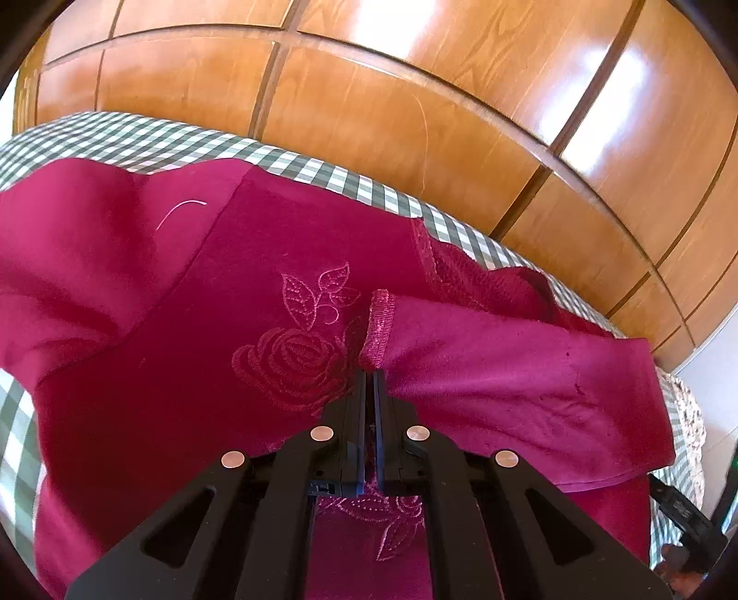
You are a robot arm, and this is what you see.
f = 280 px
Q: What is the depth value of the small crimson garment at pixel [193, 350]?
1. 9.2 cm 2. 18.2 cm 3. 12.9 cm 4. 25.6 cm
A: 1
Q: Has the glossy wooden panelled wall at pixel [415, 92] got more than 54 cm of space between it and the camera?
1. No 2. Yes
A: 1
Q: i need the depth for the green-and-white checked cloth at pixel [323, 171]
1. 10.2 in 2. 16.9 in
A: 1
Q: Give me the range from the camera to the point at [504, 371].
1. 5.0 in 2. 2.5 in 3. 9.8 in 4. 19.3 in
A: 1
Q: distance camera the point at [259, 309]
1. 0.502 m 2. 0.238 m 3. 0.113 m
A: 3
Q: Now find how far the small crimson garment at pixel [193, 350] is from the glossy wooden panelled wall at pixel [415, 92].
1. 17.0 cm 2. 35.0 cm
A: 2
